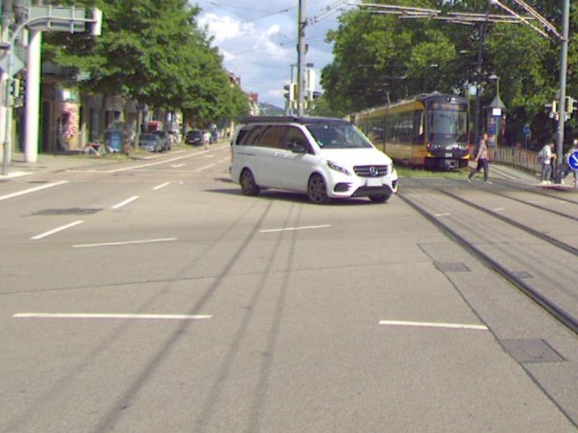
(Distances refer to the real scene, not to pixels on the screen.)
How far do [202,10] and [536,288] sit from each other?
5927 cm

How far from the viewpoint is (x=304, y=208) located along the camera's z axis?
721 inches

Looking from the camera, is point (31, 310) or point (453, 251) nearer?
point (31, 310)

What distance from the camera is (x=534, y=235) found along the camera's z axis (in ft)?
43.8

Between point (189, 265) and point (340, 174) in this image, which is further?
point (340, 174)

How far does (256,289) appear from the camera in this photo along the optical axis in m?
8.50

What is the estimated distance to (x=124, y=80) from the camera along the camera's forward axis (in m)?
48.2

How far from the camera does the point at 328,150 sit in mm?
19620

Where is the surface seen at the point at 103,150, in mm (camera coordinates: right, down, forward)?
(-10708, -3867, 54303)

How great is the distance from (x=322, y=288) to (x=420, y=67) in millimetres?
68732

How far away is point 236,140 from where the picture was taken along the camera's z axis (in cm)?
2298

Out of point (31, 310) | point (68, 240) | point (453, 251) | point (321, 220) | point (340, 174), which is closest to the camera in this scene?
point (31, 310)

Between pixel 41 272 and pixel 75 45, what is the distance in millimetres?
42246

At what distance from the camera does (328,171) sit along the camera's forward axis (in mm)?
19274

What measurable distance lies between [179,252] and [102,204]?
9.28 meters

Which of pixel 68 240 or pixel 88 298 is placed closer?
pixel 88 298

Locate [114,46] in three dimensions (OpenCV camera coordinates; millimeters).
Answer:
(-8866, -8539, 46981)

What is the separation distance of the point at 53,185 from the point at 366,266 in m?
18.9

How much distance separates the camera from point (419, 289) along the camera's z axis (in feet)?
27.9

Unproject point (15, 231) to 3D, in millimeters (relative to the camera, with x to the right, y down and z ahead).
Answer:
(-4155, 185, 14533)

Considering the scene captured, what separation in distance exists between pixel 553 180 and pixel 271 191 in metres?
12.7

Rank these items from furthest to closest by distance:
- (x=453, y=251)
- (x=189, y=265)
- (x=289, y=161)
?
(x=289, y=161)
(x=453, y=251)
(x=189, y=265)

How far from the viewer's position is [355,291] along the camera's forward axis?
8.42 meters
